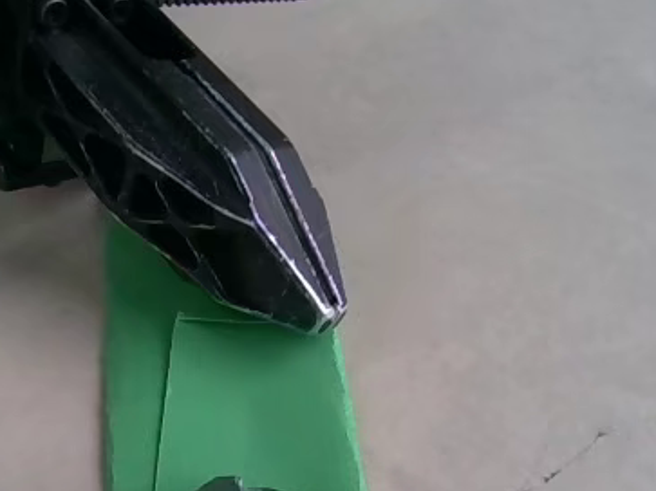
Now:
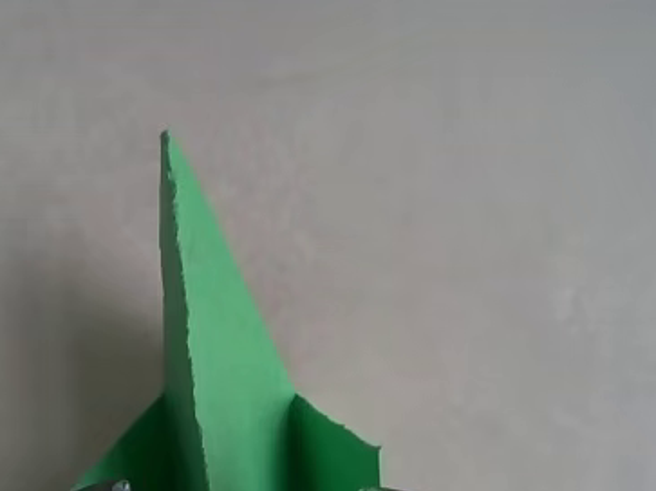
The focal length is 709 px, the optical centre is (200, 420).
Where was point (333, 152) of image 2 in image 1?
out of view
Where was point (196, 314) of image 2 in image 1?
moved
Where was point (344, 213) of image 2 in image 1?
out of view
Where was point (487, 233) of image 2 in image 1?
out of view
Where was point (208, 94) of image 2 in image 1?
out of view
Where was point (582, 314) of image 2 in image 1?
out of view
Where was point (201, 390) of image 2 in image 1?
moved
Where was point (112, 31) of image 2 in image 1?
out of view
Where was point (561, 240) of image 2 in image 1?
out of view
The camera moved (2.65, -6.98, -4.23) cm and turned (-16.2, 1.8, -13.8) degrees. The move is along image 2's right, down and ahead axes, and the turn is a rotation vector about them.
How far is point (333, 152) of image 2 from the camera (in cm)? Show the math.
Match in image 1: out of view, so can't triangulate
Estimated depth ≈ 16.4 cm
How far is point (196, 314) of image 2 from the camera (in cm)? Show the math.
Match in image 1: it moved, so can't triangulate
Estimated depth ≈ 11.4 cm
